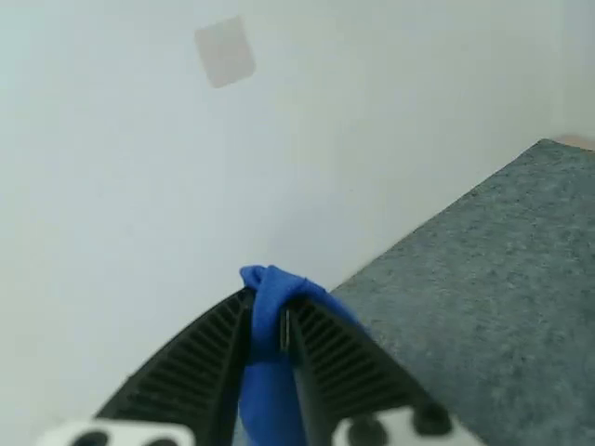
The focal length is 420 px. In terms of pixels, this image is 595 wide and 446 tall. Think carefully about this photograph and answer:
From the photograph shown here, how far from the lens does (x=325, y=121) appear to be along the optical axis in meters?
0.549

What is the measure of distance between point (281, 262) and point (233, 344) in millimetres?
480

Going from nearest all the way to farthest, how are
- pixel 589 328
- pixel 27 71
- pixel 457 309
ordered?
pixel 27 71 → pixel 589 328 → pixel 457 309

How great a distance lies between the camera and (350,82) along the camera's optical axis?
548 mm

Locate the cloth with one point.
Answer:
[268,372]

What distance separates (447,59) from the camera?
608 mm

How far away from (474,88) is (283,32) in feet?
1.066

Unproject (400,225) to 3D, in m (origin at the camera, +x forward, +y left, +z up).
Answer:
(0.664, -0.165, -0.002)

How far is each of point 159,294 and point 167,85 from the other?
0.247 metres

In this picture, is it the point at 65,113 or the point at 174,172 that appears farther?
the point at 174,172

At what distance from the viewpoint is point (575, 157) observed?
0.685 meters

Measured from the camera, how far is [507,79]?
671 mm

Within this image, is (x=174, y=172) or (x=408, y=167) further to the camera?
(x=408, y=167)

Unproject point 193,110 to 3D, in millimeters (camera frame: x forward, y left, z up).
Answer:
(482, 117, 131)

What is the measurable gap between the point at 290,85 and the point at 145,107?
0.173m

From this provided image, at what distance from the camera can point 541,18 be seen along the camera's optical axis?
66.6 centimetres

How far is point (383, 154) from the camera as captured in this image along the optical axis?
23.91 inches

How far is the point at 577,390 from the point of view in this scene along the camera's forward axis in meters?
0.401
